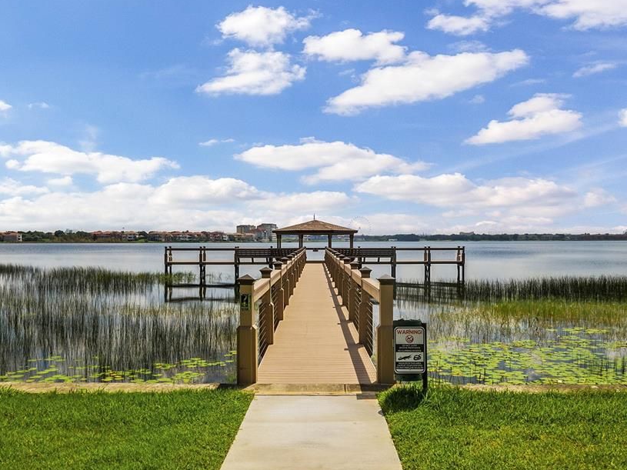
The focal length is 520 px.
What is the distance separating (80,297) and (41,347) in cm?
1199

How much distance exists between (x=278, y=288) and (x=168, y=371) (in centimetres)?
296

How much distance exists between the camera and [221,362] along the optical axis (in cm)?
1034

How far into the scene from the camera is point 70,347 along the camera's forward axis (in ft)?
40.6

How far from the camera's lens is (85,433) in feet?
17.0

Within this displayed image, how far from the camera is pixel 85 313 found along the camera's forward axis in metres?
18.0

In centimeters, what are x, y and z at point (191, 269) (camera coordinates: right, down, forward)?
(-1232, 353, 5237)

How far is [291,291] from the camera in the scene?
16.6 metres

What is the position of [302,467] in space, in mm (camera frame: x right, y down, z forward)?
(-89, 1927, 4263)

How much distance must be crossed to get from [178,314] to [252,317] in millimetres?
11907

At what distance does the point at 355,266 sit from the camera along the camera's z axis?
40.2 feet

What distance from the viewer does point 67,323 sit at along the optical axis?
1567cm

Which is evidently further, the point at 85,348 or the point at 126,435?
the point at 85,348

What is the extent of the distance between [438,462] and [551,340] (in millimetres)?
10109

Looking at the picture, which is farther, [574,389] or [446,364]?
[446,364]

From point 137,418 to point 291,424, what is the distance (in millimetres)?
1690

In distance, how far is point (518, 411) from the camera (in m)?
5.64

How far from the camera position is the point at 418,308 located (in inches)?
820

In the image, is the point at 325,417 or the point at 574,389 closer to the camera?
the point at 325,417

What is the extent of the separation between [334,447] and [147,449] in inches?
66.3

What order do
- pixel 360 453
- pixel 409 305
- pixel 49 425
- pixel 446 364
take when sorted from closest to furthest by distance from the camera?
pixel 360 453
pixel 49 425
pixel 446 364
pixel 409 305

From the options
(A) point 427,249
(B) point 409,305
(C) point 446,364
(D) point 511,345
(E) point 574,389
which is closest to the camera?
(E) point 574,389

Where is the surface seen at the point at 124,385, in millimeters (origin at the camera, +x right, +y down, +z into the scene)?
(-2558, 2034, 7009)
